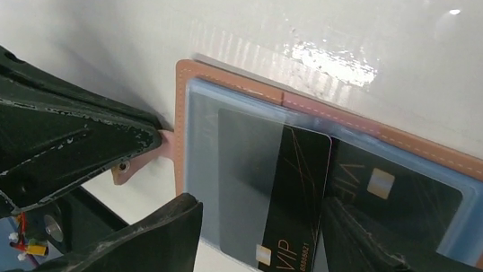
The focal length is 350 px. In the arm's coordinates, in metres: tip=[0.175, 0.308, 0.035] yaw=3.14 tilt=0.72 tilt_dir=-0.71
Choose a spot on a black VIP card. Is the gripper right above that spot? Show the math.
Black VIP card: pixel (416, 206)
Where the gripper would land: (280, 187)
Gap right in the image ≈ 0.058 m
Gap up in the image ≈ 0.009 m, after correcting for the viewing angle (in raw pixels, the point is below the landing spot)
Image right, in the arm's axes = (cos(yaw), sin(yaw)) = (cos(3.14), sin(3.14)) = (-1.000, 0.002)
Image up, in the arm's axes = (-sin(yaw), cos(yaw)) = (-0.002, -1.000)
Move = gap right * image right + gap up * image up = 0.058 * (-1.000, 0.002) + 0.009 * (-0.002, -1.000) = (-0.058, -0.009) m
Goal = tip + move = (0.175, 0.308) + (-0.058, -0.009) = (0.117, 0.299) m
Distance to move = sqrt((-0.058)^2 + (-0.009)^2) = 0.059 m
Lined up (within 0.02 m)? 0.059 >= 0.02, so no
